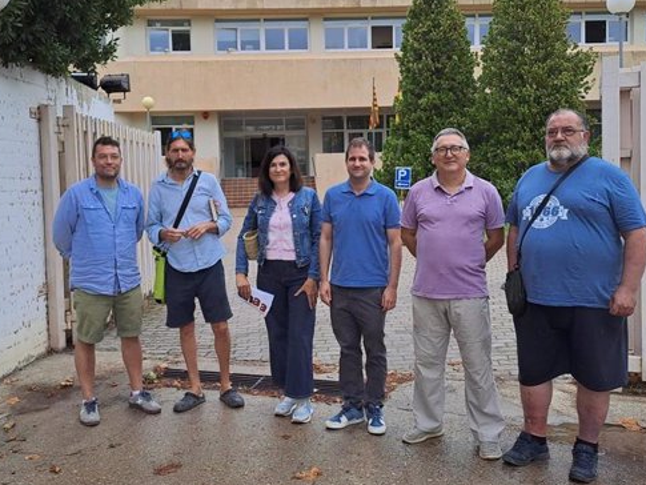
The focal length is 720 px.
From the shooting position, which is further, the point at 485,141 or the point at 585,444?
the point at 485,141

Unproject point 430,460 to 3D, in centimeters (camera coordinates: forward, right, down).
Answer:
(400, 59, 119)

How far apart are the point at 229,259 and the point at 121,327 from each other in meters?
8.50

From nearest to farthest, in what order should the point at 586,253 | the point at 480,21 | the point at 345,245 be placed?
the point at 586,253, the point at 345,245, the point at 480,21

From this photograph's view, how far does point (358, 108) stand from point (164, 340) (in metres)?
20.2

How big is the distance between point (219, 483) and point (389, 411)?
1.50 metres

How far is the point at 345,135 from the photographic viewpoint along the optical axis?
2730 cm

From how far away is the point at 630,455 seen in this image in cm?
414

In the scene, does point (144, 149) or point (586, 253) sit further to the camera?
point (144, 149)

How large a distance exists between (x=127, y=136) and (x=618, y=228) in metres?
5.97

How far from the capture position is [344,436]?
4.34 meters

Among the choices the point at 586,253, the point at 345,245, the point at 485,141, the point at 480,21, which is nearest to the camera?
the point at 586,253

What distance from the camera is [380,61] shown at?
2522cm

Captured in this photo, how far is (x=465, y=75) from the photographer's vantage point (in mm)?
18430

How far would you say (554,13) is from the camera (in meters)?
17.0

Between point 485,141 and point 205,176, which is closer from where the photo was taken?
point 205,176

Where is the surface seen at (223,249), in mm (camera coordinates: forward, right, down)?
(5035, -701, 51)

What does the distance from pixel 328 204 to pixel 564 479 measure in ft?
6.48

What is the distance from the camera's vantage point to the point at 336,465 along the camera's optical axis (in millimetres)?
3914

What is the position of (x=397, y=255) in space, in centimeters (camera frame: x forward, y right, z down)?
(429, 44, 7)

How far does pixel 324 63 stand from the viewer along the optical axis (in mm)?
25087

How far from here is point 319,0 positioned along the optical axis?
82.6ft

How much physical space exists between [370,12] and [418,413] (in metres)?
23.7
